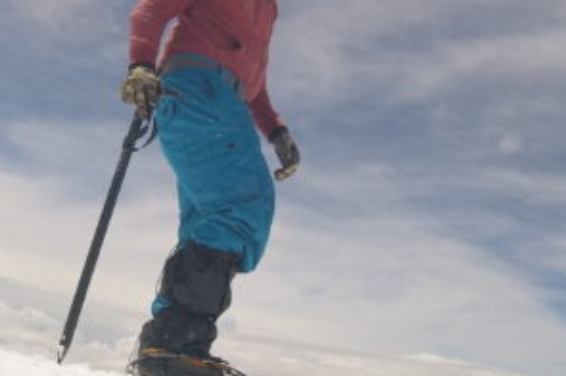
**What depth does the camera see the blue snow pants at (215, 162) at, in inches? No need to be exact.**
The camera is 121 inches from the blue snow pants at (215, 162).

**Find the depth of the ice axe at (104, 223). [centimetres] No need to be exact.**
It's about 340 centimetres away.

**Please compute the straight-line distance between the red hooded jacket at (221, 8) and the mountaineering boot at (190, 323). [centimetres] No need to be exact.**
It comes to 106 centimetres.

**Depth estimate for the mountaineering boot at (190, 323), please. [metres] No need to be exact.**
Roughly 3.03 metres from the viewpoint.

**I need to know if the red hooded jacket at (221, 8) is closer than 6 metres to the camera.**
Yes.

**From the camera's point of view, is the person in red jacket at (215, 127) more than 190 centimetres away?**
Yes.

